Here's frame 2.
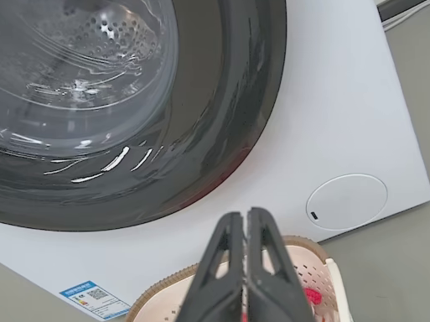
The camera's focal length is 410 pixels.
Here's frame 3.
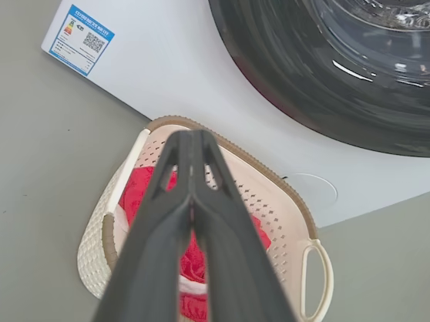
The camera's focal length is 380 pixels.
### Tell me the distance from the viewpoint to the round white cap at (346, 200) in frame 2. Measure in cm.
58.5cm

